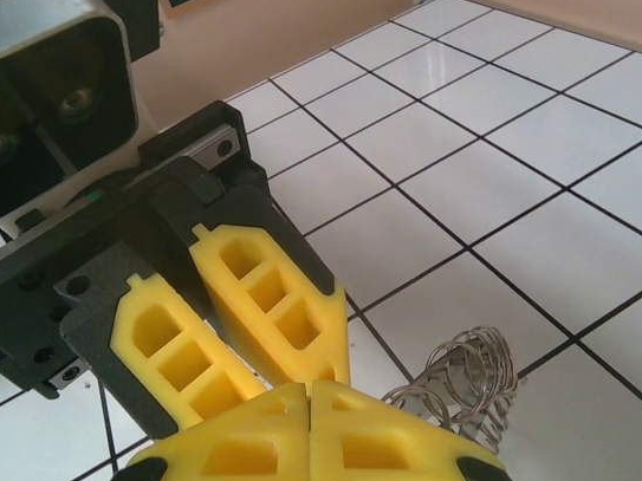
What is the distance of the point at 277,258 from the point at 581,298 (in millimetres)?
272

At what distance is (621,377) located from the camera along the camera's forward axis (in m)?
0.28

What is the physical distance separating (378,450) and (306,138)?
1.557ft

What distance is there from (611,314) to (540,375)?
0.07 metres

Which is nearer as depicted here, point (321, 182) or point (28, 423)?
point (28, 423)

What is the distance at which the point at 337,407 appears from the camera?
0.08 metres

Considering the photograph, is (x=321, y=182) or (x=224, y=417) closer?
(x=224, y=417)

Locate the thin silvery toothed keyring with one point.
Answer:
[460,379]

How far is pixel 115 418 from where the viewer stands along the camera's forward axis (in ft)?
1.10

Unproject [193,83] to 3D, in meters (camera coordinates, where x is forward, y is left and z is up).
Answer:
(0.672, 0.187, 0.230)

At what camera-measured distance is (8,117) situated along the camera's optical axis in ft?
0.28

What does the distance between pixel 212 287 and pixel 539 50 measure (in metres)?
0.55

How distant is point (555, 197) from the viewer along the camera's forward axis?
1.260 feet

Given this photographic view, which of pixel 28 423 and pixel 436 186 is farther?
pixel 436 186

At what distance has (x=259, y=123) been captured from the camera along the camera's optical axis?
0.57 metres

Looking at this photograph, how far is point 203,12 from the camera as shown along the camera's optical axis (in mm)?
631

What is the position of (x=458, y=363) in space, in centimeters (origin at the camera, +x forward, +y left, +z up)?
(28.1, -8.1, -7.3)

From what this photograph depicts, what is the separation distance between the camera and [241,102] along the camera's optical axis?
0.62m
